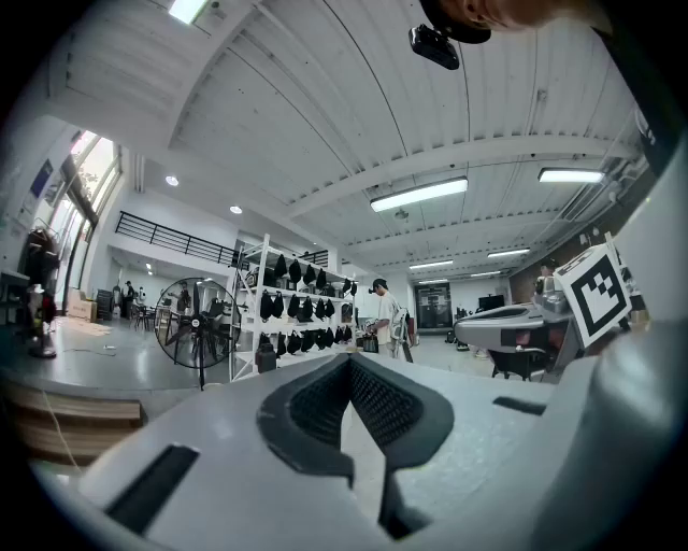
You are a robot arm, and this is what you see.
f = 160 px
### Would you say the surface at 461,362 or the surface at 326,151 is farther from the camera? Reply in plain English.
Given the surface at 461,362 and the surface at 326,151, the farther one from the lens is the surface at 461,362.

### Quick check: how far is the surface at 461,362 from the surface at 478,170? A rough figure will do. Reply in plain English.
As the crow flies, the surface at 461,362 to the surface at 478,170 is 3.7 metres.

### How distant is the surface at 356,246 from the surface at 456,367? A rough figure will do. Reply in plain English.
Between the surface at 456,367 and the surface at 356,246, the distance is 3.6 metres.

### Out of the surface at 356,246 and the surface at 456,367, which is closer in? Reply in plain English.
The surface at 356,246 and the surface at 456,367 differ in depth, and the closer of them is the surface at 456,367.

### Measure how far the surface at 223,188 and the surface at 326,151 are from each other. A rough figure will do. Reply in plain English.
distance from the surface at 223,188 to the surface at 326,151 is roughly 1.4 metres

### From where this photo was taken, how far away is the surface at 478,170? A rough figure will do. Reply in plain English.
From where the picture was taken, the surface at 478,170 is about 1.6 metres away.

